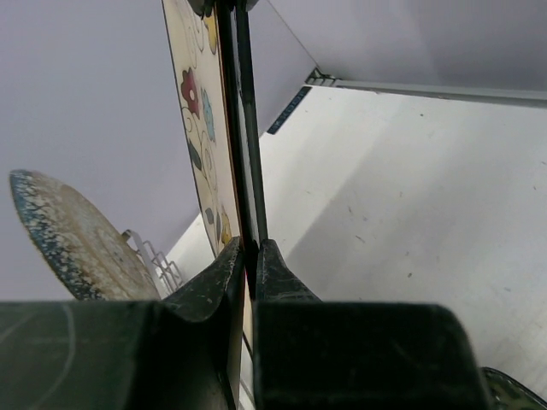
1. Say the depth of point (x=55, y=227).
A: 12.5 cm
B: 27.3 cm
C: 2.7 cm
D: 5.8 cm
B
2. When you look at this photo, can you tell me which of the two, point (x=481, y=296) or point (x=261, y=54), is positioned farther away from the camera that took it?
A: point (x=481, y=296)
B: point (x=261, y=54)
B
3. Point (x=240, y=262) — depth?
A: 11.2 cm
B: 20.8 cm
A
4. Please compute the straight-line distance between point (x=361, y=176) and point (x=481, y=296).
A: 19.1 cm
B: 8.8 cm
A
